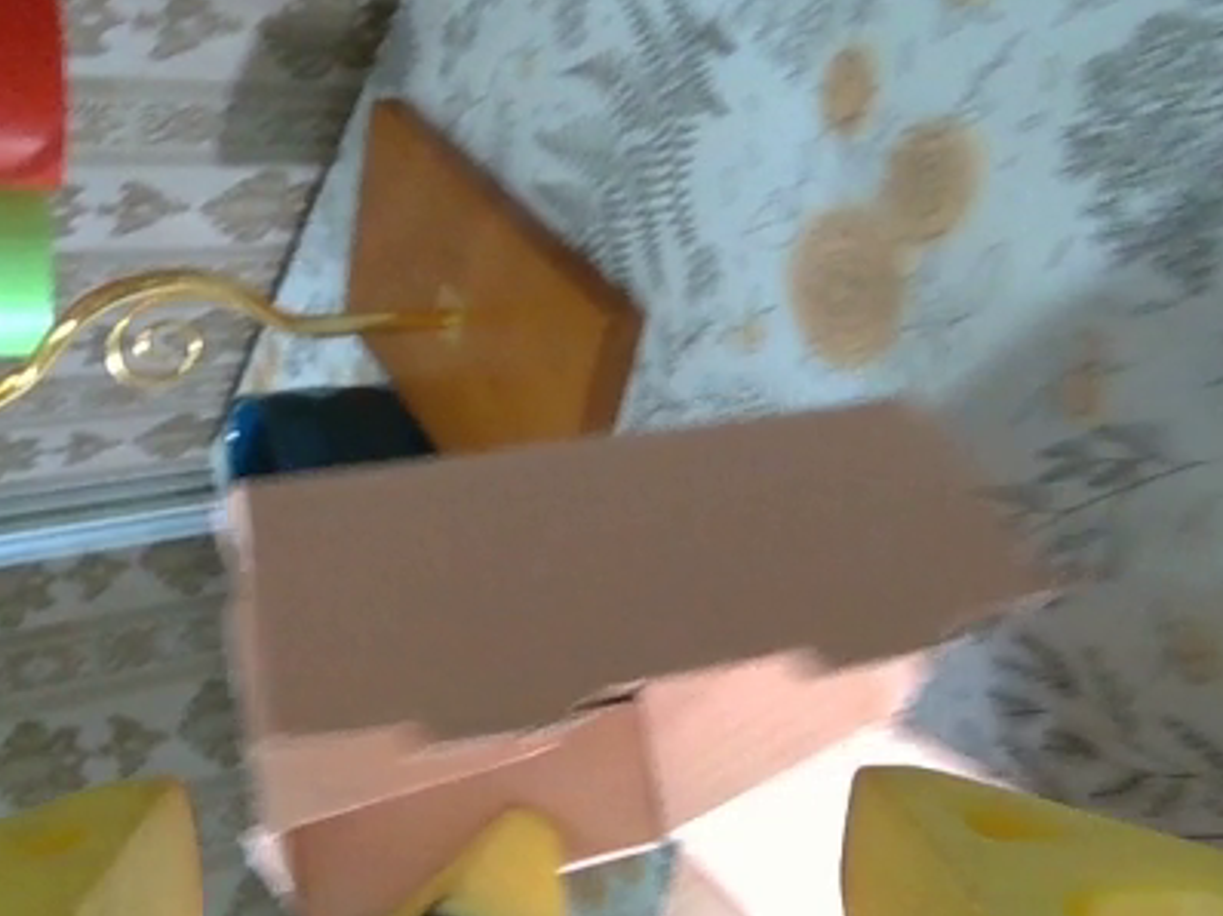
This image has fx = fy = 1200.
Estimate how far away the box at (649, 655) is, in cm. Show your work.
True size ≈ 8.9 cm
Opposite edges: (240, 709), (996, 610)
Size in pixels = sqrt((996 - 240)^2 + (709 - 610)^2) = 762 px
Distance from the camera = focal length * true size / size in pixels = 1200 * 8.9 / 762 = 14.0 cm
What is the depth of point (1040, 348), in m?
0.29
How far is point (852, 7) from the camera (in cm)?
33.2
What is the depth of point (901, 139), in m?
0.32
